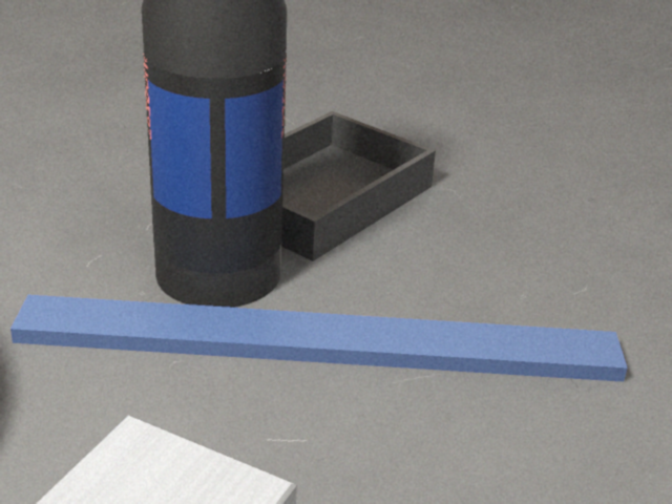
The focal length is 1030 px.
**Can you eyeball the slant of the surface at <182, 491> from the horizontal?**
approximately 0 deg

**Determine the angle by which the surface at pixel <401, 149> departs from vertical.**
approximately 0 deg

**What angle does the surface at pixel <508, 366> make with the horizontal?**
approximately 90 deg

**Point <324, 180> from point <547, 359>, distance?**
approximately 14 cm

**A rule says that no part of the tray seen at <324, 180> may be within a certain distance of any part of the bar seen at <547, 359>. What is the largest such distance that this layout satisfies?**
approximately 4 cm

